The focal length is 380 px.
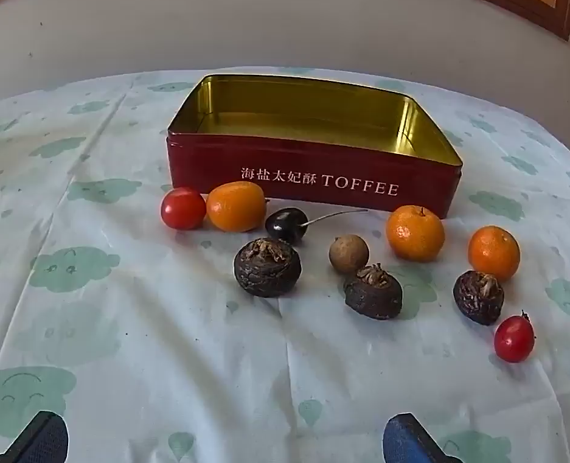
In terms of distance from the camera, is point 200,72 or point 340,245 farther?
point 200,72

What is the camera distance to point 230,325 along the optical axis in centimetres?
19.7

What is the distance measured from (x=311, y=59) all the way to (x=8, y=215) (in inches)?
24.67

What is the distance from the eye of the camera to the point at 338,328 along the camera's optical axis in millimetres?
203

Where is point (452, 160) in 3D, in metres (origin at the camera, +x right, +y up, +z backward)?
(0.146, 0.066, -0.299)

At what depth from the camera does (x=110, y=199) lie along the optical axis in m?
0.281

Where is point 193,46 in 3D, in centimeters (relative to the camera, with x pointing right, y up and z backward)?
(-16.3, 37.5, -66.4)

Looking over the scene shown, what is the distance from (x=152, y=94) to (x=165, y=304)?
0.390 metres

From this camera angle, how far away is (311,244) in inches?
10.12

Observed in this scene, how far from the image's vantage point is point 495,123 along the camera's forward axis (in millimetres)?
563

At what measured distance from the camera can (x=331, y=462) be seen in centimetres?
14.3

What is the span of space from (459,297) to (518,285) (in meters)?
0.080

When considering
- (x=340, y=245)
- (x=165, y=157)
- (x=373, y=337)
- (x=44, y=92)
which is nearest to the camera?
(x=373, y=337)

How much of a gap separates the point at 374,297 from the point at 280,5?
2.113 ft

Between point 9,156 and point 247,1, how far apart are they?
509 mm

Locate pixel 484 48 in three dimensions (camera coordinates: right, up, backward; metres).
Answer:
(0.462, 0.433, -0.694)

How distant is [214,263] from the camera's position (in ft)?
0.766

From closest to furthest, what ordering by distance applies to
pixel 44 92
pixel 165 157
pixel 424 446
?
1. pixel 424 446
2. pixel 165 157
3. pixel 44 92

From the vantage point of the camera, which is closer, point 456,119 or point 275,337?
point 275,337

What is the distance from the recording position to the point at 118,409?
0.150m

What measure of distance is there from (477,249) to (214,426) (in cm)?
21.3

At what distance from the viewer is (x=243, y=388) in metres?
0.168

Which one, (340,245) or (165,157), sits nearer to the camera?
(340,245)
